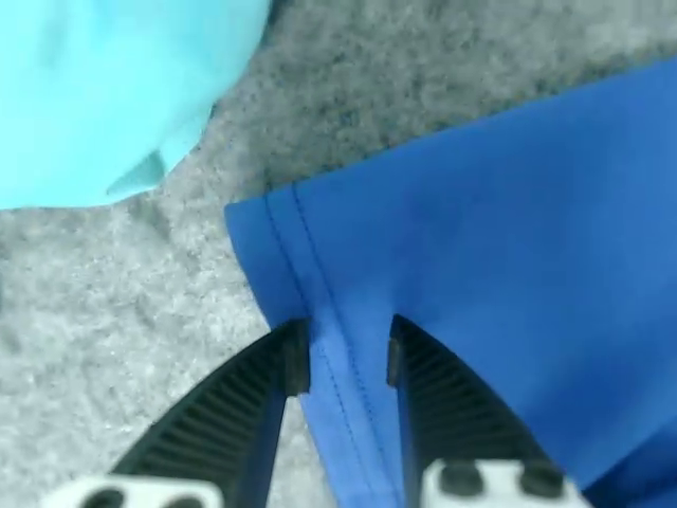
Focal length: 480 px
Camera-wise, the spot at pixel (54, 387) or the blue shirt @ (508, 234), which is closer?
The blue shirt @ (508, 234) is nearer the lens.
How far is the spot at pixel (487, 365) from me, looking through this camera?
127 mm, roughly.
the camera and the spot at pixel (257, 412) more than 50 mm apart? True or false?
true
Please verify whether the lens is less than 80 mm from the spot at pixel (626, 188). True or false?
false
